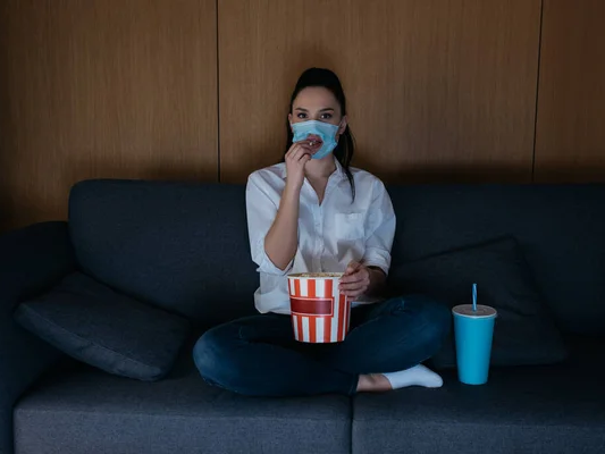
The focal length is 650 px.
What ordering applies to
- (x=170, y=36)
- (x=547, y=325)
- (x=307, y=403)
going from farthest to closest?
(x=170, y=36)
(x=547, y=325)
(x=307, y=403)

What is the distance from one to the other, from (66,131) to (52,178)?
0.19 metres

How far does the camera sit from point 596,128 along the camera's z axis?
2.37 metres

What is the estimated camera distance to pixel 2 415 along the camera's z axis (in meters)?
1.48

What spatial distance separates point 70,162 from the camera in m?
2.44

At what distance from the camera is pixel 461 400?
1.51m

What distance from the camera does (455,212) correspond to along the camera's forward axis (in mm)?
1996

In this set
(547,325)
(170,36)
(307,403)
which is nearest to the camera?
(307,403)

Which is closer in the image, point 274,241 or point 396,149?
point 274,241

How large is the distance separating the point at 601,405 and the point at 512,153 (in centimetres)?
114

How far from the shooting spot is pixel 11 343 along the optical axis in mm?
1549

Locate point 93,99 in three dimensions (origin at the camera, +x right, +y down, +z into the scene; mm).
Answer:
(-768, -469, 2392)

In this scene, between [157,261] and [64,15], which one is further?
[64,15]

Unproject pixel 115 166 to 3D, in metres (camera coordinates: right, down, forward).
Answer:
(-0.70, -0.23, 2.43)

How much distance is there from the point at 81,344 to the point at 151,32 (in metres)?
1.24

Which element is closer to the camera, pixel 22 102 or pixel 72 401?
pixel 72 401

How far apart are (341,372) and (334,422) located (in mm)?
177

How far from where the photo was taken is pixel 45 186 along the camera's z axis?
247cm

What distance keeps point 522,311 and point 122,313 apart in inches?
42.8

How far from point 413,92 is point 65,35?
1279 millimetres

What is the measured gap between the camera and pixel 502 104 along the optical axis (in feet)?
7.72

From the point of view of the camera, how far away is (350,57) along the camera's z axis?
2.33m

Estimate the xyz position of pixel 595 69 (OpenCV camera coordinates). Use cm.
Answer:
(105, -56, 234)
